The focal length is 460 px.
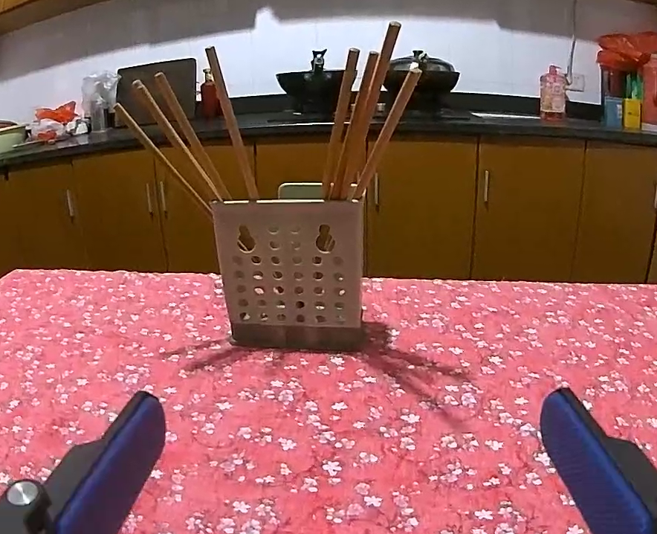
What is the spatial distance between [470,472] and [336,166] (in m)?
0.25

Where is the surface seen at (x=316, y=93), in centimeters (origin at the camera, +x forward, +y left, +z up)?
(161.5, 4.8, 64.4)

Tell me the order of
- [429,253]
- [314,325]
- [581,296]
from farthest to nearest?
[429,253], [581,296], [314,325]

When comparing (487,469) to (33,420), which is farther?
(33,420)

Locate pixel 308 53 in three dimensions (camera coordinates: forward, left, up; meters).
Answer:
(1.898, 0.098, 0.960)

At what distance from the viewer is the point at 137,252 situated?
1661 mm

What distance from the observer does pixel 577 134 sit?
4.615 feet

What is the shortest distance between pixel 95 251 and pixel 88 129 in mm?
745

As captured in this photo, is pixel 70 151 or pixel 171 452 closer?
pixel 171 452

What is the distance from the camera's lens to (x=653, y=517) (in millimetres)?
57

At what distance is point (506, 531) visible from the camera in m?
0.22

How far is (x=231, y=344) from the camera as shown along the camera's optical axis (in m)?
0.44

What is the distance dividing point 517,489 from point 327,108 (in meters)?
1.61

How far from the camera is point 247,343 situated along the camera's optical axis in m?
0.44

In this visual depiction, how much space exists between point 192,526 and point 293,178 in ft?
4.51

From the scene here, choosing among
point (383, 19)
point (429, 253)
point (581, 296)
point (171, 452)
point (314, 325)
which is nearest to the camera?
point (171, 452)

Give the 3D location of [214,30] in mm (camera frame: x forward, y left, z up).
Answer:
(1879, 543, 1097)

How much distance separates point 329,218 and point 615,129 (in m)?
1.59

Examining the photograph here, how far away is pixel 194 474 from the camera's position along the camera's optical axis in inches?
10.90

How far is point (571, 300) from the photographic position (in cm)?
50.1

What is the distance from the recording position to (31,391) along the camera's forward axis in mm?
350

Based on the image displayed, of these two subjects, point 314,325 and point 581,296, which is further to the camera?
point 581,296

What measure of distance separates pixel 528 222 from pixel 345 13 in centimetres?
120.6
